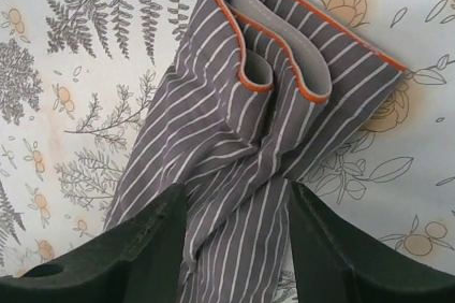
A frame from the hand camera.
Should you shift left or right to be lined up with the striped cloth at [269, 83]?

The striped cloth at [269, 83]? right.

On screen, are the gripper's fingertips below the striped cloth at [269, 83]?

Yes.

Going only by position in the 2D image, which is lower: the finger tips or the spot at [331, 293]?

In the 2D image, the spot at [331, 293] appears lower than the finger tips.

